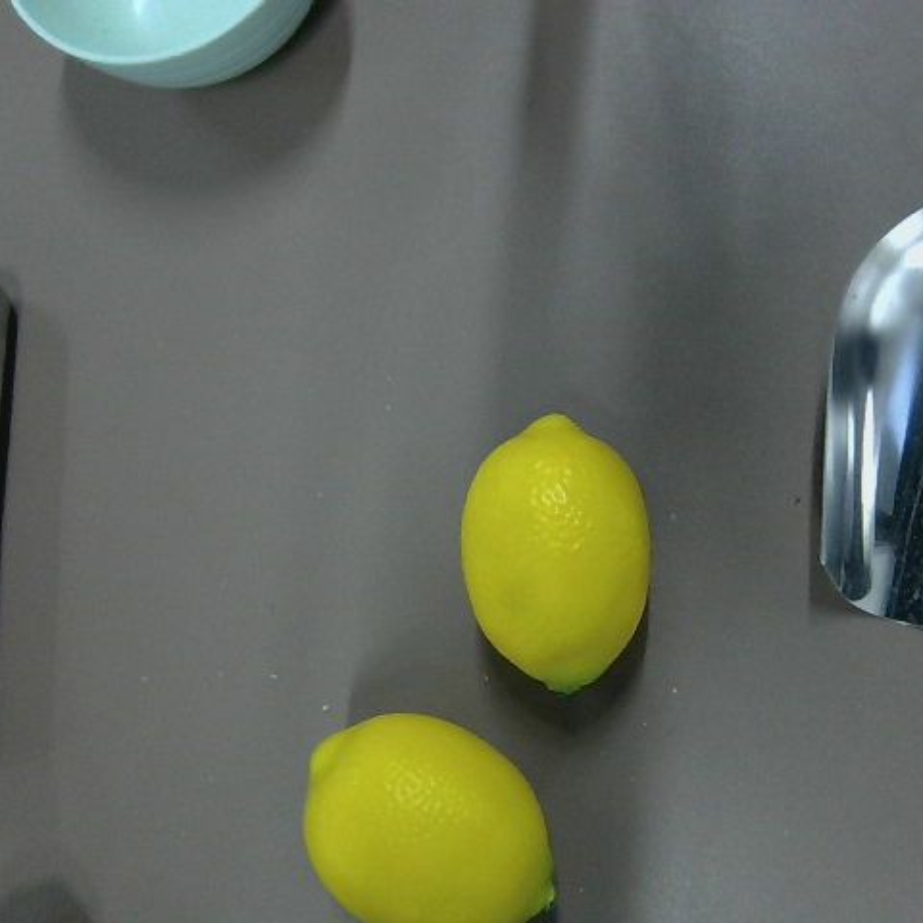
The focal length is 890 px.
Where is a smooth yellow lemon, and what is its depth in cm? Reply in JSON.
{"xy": [425, 827], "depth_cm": 27.5}
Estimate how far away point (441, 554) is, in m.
0.347
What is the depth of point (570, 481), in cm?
28.3
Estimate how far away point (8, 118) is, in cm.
40.3
